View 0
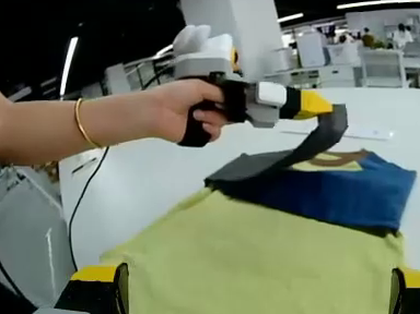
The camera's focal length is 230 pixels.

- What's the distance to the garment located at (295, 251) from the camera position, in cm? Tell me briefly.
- The camera is 22.7 cm from the garment located at (295, 251).
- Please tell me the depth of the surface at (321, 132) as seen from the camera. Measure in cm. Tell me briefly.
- 24.3 cm or so.
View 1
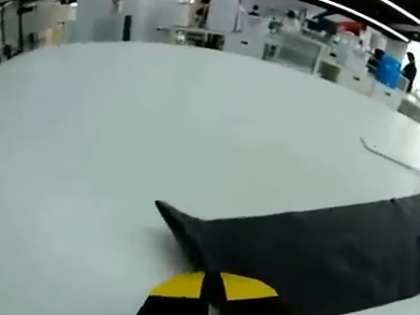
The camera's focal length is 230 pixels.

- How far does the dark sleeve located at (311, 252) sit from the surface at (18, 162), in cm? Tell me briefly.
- The distance is about 38.3 cm.
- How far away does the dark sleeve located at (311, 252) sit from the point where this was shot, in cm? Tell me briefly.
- Somewhere near 17.0 cm.
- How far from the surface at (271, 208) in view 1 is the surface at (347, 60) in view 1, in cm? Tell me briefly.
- Roughly 227.0 cm in a straight line.
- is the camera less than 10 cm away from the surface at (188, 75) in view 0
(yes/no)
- no
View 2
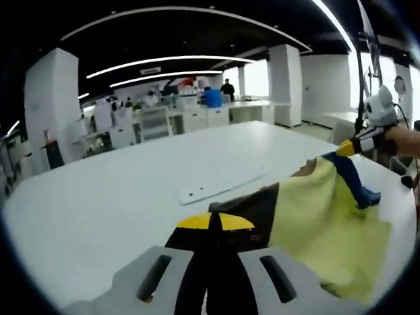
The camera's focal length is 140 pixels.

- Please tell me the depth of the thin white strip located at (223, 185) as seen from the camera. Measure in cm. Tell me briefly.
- 35.7 cm or so.
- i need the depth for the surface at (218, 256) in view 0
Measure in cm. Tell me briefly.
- About 26.3 cm.
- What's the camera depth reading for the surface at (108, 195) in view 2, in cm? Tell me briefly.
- Approximately 33.9 cm.
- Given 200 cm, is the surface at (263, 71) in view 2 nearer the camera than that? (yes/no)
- no
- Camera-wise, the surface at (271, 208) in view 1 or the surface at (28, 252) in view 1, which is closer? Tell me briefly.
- The surface at (28, 252) in view 1 is in front.
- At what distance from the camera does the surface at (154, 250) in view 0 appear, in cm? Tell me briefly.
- Roughly 31.0 cm.
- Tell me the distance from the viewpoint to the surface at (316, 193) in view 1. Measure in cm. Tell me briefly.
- 25.1 cm.
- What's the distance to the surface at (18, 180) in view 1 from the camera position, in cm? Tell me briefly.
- Estimated at 21.7 cm.
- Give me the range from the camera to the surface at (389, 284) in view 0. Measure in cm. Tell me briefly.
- Close to 13.8 cm.
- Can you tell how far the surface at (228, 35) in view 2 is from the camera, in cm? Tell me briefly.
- Estimated at 281.2 cm.
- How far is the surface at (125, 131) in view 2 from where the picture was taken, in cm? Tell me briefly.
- About 182.3 cm from the camera.
